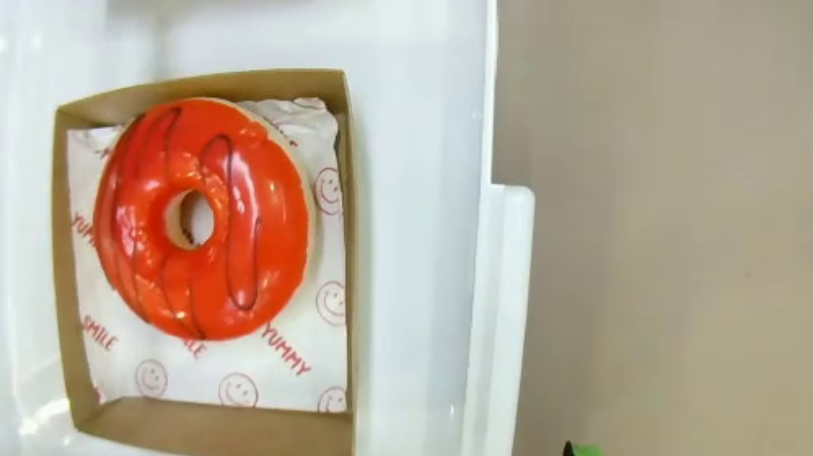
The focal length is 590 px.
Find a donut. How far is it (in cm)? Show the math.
Location: (214, 290)
Edges: (196, 337), (208, 100)
Apparent span = √((208 − 196)² + (337 − 100)²) = 237 px
Physical span ≈ 8.8 cm
Depth = focal length × physical span ÷ apparent span = 590 × 8.8 ÷ 237 = 21.9 cm
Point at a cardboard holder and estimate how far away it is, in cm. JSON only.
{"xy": [268, 437], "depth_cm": 23.3}
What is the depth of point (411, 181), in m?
0.22
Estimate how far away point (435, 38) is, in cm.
20.9
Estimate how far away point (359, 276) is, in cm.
23.0
